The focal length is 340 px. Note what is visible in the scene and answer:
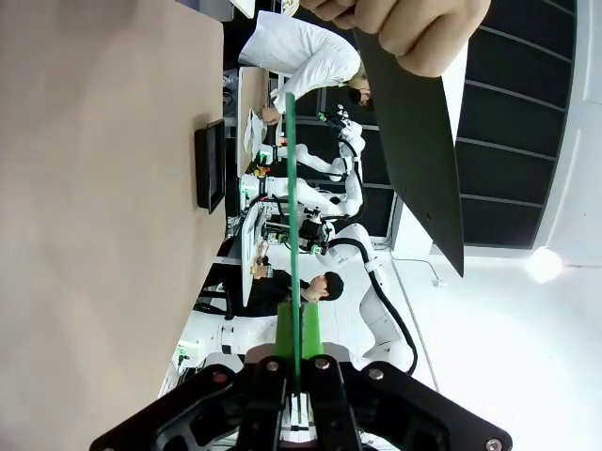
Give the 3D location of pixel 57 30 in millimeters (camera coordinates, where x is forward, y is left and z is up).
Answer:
(196, 203, 168)

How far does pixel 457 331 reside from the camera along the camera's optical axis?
380.4 cm

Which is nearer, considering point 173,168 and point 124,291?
point 124,291

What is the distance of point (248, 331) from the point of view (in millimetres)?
919

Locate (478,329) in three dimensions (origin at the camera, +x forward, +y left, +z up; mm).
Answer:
(3824, -2273, -1262)

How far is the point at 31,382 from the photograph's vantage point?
0.639 ft

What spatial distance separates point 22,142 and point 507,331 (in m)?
4.822

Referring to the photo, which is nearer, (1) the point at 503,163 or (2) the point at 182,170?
(2) the point at 182,170

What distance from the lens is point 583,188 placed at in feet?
13.061

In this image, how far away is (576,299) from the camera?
4.208 metres

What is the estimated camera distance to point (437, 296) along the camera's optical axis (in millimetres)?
4411

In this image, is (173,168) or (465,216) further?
(465,216)

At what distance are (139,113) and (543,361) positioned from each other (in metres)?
4.685

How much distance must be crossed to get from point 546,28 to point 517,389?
16.704 ft

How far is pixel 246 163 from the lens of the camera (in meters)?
1.948

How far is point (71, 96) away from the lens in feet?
0.793

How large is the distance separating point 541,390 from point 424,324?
1738 millimetres

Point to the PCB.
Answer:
[293,218]
